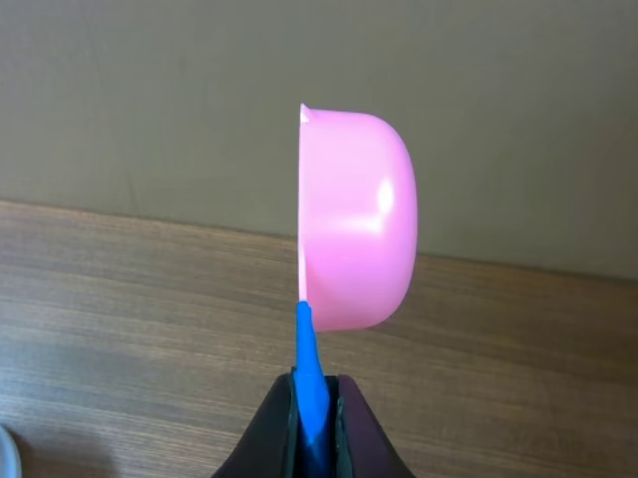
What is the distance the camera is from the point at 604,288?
0.510 metres

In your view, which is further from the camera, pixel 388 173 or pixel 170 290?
pixel 170 290

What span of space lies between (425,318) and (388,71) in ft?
0.829

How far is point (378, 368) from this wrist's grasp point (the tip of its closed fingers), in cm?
33.9

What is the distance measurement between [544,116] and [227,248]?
0.354 m

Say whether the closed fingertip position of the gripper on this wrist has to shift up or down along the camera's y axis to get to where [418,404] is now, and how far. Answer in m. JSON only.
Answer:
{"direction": "down", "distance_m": 0.117}

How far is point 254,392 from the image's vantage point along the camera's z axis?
38.9cm

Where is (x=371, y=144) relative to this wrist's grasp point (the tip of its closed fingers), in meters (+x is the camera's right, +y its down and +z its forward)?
(0.015, -0.060, 0.021)

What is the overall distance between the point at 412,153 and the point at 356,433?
39.0cm

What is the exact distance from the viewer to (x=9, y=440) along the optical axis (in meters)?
0.329

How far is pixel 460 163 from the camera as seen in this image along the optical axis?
0.431 meters

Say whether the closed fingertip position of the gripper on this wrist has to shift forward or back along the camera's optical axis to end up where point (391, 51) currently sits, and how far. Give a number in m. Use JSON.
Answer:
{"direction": "forward", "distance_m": 0.264}

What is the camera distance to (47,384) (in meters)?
0.378

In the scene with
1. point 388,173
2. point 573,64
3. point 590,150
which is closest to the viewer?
point 388,173

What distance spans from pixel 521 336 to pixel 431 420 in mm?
146

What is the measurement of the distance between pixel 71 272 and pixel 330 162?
1.467ft

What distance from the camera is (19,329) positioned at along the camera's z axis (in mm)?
411

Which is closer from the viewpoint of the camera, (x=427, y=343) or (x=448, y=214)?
(x=427, y=343)

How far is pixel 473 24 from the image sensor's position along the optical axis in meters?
0.339

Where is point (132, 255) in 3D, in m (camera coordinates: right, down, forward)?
(-0.211, 0.019, 0.486)

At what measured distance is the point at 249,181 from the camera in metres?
0.474

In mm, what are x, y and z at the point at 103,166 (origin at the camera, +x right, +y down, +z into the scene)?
(-242, -81, 480)

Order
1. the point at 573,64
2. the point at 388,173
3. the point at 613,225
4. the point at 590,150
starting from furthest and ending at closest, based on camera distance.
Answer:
the point at 613,225 → the point at 590,150 → the point at 573,64 → the point at 388,173

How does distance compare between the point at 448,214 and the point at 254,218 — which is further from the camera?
the point at 254,218

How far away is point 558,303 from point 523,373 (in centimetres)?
11.4

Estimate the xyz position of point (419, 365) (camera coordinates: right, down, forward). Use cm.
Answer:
(9.8, 12.4, 42.2)

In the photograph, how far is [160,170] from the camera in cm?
47.4
